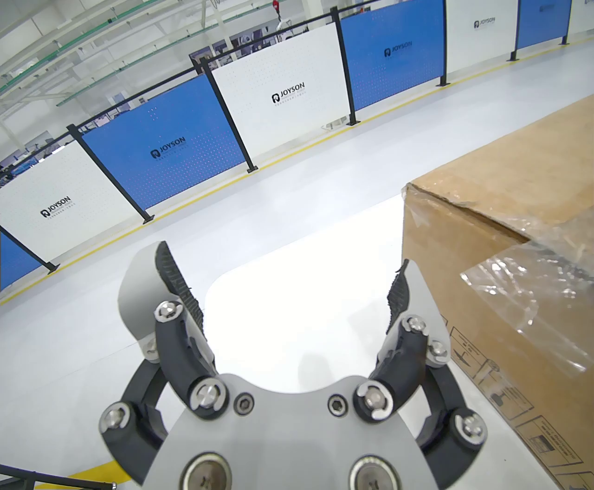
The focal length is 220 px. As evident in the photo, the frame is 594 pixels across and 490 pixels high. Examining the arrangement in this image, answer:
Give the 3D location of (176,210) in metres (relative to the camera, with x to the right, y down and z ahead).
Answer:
(-1.266, -0.441, 2.483)

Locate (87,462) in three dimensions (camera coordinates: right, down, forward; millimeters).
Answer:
(-918, 971, 878)

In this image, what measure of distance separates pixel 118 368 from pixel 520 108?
146.90 inches

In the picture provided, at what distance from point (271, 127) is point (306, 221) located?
150.7 cm

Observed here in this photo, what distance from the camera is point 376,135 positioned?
2261mm

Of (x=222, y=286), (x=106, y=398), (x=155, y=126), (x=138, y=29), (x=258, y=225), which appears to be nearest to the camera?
(x=222, y=286)

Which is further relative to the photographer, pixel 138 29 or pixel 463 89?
pixel 138 29

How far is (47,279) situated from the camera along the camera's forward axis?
7.840 ft

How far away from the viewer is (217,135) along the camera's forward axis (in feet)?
7.749

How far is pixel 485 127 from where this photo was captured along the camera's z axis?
1758 mm

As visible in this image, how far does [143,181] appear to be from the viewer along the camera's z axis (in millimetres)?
2384

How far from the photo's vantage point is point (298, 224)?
1598mm

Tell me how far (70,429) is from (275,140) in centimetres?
286.6

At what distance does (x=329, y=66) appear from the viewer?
7.579 ft

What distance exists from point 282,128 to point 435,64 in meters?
2.150

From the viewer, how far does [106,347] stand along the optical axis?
1362mm

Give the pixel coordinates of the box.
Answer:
[506,260]
